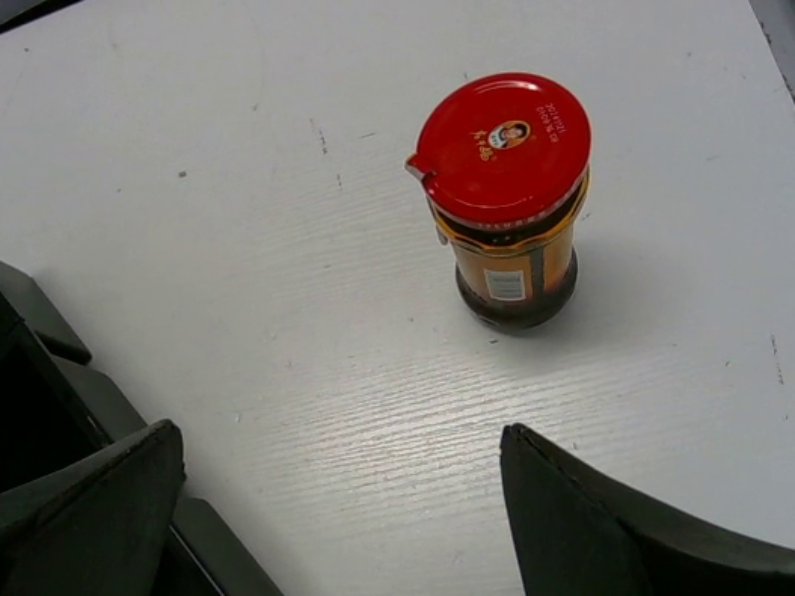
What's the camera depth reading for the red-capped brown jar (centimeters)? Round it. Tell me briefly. Approximately 22 centimeters.
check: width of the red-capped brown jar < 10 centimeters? yep
